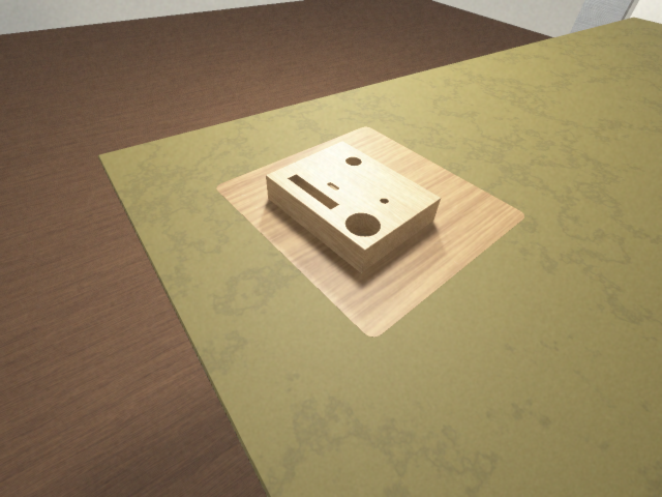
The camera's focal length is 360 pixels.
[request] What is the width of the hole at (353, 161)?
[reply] roughly 0.9 in
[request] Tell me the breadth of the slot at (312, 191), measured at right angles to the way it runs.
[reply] roughly 0.6 in
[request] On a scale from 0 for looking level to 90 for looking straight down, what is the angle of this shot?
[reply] roughly 46°
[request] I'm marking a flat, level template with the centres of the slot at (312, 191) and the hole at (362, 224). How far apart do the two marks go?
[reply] roughly 3.5 in
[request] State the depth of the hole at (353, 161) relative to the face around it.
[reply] roughly 0.5 in
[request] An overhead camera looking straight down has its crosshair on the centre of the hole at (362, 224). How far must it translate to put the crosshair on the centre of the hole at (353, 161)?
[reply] roughly 5.4 in
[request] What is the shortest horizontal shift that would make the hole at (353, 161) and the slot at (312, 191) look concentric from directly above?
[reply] roughly 3.7 in
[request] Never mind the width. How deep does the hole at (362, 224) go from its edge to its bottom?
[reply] roughly 1.3 in
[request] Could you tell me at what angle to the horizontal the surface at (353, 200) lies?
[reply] roughly 0°
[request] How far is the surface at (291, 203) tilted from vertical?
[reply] roughly 0°
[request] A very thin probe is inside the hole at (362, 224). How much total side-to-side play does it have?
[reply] roughly 1.7 in
